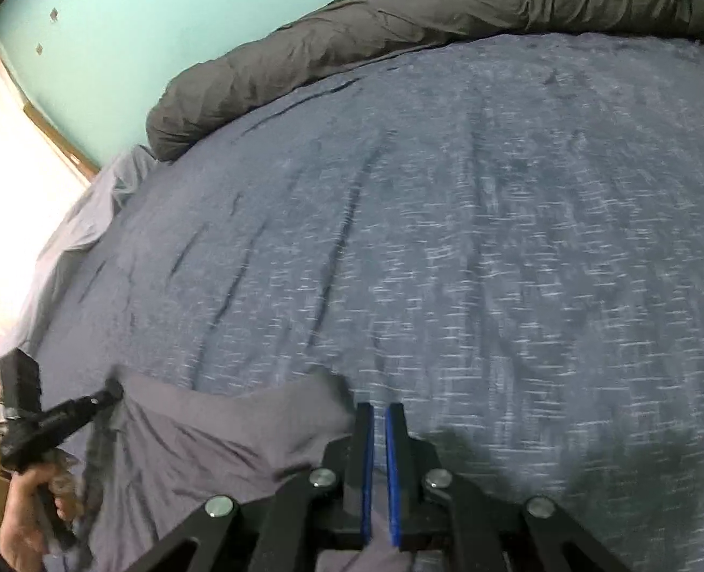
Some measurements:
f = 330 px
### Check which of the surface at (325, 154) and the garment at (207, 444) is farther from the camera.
the surface at (325, 154)

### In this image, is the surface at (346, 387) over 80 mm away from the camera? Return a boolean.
true

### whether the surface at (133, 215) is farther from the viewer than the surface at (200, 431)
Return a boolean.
true

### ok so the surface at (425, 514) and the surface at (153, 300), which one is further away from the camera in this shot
the surface at (153, 300)

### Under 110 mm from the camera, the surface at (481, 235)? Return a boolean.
false

